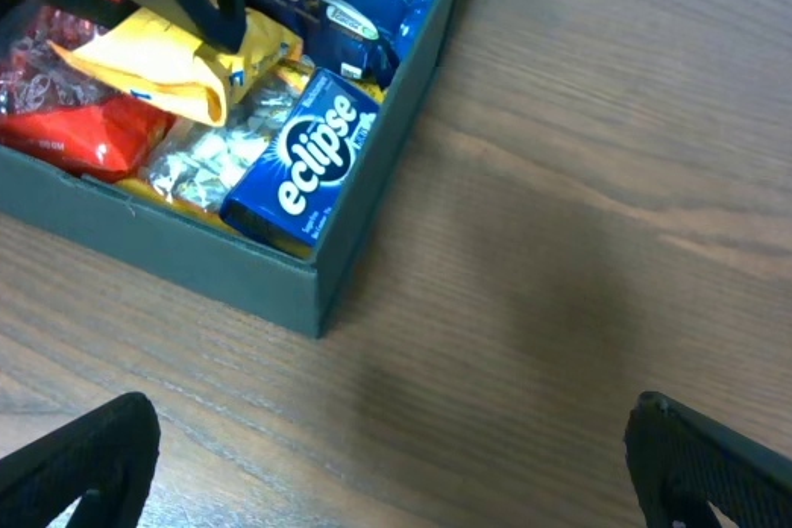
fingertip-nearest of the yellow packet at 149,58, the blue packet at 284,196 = The blue packet
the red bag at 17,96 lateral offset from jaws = 6 inches to the left
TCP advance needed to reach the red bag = 5 inches
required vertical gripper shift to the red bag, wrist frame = 2 inches up
